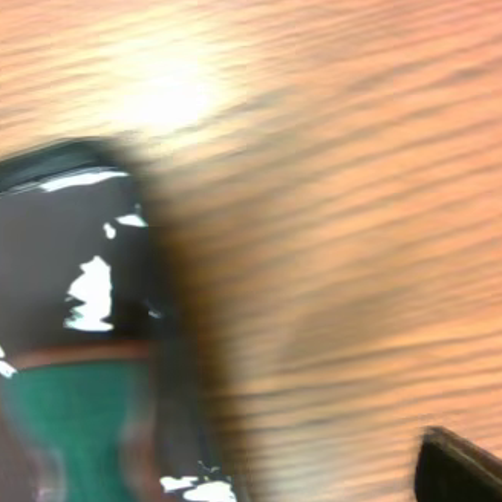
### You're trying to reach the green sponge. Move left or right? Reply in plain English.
It's left for the green sponge.

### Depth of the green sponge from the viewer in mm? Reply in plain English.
That's 227mm.

